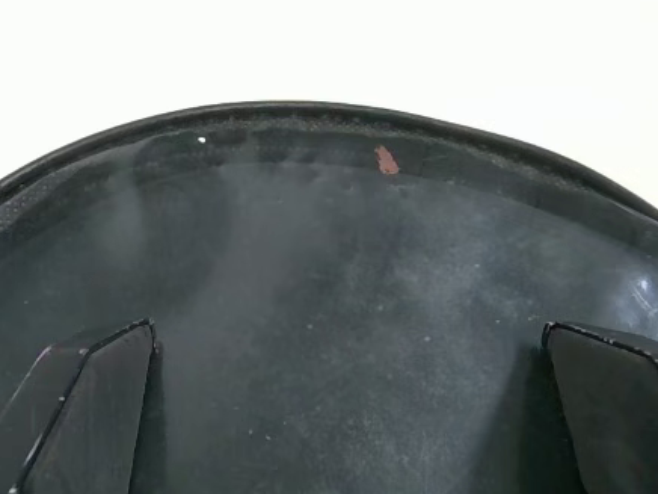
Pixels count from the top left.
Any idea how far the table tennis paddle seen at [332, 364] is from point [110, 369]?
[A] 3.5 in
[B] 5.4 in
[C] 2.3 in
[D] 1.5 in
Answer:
D
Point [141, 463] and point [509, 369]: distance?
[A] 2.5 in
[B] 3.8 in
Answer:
A
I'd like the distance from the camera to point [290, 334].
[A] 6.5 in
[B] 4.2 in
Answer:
B
